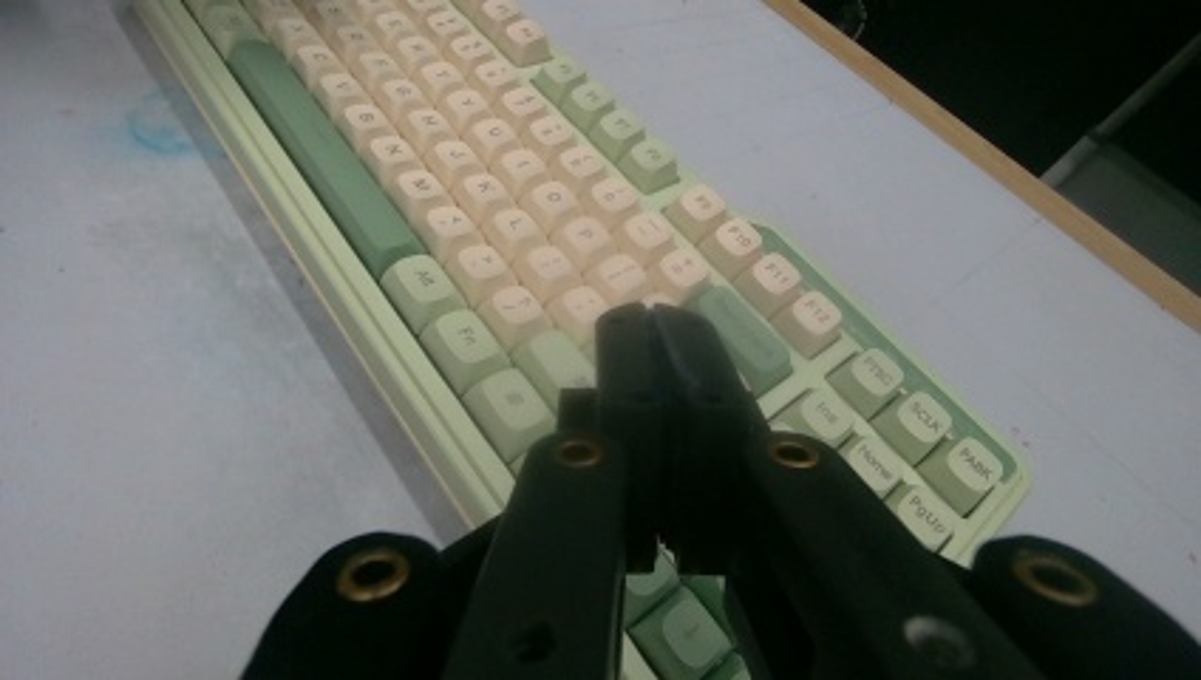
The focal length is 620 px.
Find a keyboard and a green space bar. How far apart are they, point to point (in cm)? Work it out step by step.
Keyboard: at (482, 202), depth ~ 20.3 cm
Green space bar: at (378, 233), depth ~ 18.7 cm
Gap in the image plane ~ 3.2 cm
Depth gap = 20.3 - 18.7 = 1.6 cm
Total distance = sqrt(gap in the image plane**2 + depth gap**2) = sqrt(3.2**2 + 1.6**2) = 3.6 cm
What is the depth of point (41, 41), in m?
0.236
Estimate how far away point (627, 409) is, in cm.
8.4
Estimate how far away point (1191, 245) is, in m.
1.295
